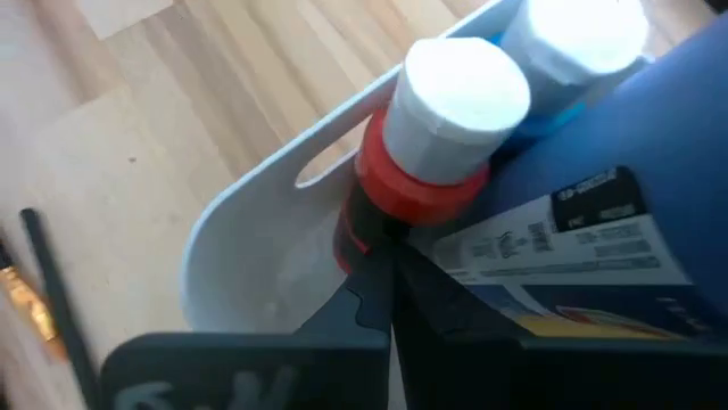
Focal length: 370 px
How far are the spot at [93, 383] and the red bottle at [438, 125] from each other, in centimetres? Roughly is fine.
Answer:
Just about 17 centimetres.
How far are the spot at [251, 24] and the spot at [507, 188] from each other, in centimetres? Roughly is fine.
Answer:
Just about 16 centimetres.
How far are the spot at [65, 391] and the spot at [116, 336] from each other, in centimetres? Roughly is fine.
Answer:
Just about 3 centimetres.
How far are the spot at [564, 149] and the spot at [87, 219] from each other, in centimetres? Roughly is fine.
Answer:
Just about 18 centimetres.
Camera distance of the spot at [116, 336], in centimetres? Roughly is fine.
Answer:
Depth: 15 centimetres.
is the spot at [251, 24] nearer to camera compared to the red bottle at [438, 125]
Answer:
nope
